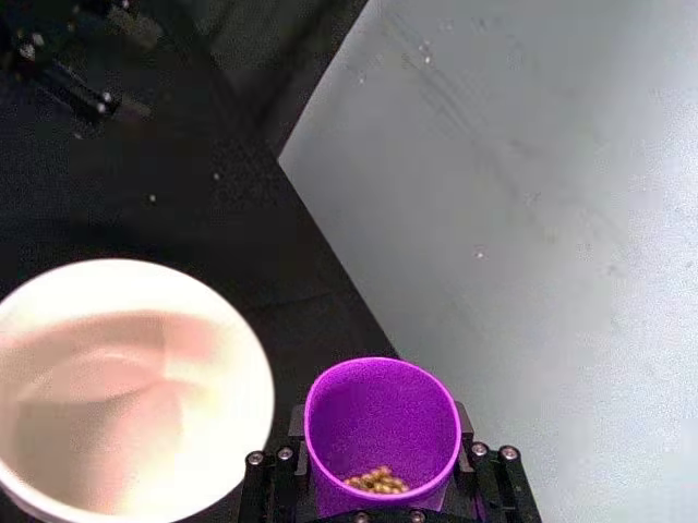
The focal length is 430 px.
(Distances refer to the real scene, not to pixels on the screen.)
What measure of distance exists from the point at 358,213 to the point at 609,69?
0.465 m

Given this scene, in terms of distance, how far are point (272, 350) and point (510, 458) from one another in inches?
10.22

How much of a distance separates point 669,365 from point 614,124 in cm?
32.8

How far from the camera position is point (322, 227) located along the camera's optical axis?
3.012 feet

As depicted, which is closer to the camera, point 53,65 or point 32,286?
point 32,286

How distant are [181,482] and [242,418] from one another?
4.6 cm

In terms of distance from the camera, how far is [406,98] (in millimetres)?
772

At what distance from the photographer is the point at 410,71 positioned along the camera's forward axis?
30.01 inches

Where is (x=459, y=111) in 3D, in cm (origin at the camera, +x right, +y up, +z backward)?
(18.5, 25.0, -71.0)

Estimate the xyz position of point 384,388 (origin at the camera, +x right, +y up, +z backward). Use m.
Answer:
(0.014, -0.048, -0.162)

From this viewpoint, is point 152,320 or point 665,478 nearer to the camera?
point 152,320

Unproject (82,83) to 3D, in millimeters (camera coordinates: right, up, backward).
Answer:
(-163, 110, -261)

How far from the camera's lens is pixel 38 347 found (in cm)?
21.3

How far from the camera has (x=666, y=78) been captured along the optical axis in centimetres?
53.9

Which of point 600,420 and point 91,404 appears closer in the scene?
point 91,404

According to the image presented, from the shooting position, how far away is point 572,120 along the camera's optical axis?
608 millimetres

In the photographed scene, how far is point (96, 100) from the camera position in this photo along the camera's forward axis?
26.5 cm

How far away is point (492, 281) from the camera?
69.4cm

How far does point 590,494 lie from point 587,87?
1.924ft

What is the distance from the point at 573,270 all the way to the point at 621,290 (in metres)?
0.065

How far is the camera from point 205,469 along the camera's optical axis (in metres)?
0.225

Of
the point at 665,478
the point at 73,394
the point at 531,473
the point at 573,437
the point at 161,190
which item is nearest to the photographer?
the point at 73,394

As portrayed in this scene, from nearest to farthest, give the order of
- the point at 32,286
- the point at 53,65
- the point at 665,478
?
the point at 32,286
the point at 53,65
the point at 665,478
